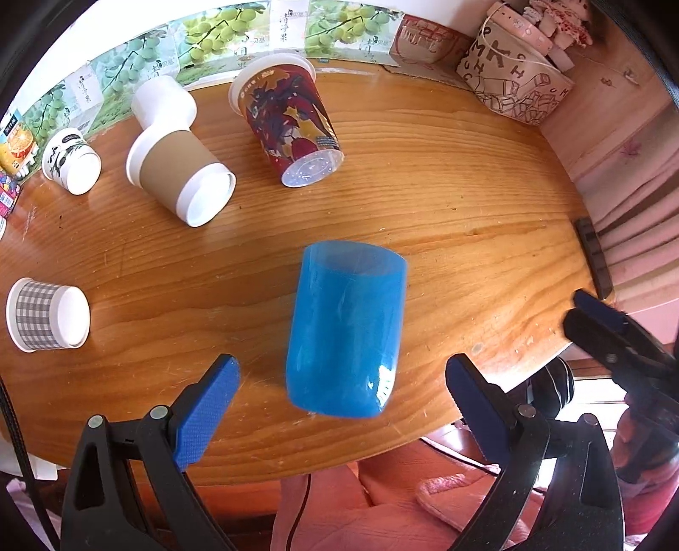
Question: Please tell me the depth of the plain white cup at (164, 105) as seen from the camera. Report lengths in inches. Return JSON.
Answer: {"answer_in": 6.6}

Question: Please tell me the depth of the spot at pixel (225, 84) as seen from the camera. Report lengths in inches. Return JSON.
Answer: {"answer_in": 9.7}

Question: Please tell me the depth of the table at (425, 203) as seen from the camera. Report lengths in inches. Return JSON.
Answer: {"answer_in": 9.4}

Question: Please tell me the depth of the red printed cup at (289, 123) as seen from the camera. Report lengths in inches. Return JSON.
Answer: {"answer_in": 6.6}

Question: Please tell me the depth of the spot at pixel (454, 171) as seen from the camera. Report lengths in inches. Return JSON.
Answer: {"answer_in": 10.3}

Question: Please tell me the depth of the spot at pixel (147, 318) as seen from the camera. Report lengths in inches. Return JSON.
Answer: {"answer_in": 6.4}

